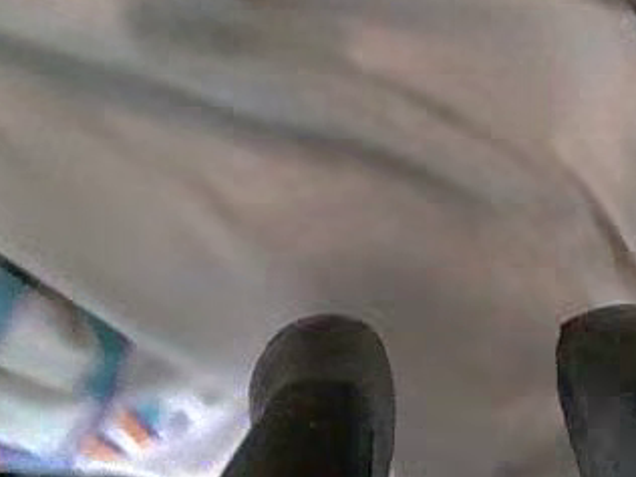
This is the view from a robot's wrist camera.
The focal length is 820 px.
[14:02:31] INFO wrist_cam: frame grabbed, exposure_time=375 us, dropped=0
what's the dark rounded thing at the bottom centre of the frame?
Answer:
a gripper finger
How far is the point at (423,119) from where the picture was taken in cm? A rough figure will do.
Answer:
Approximately 15 centimeters.
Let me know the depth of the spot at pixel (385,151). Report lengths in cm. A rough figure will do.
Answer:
Looks like 14 centimeters.
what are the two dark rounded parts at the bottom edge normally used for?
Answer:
gripping and holding objects
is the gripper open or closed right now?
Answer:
open
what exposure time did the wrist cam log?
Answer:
375 us
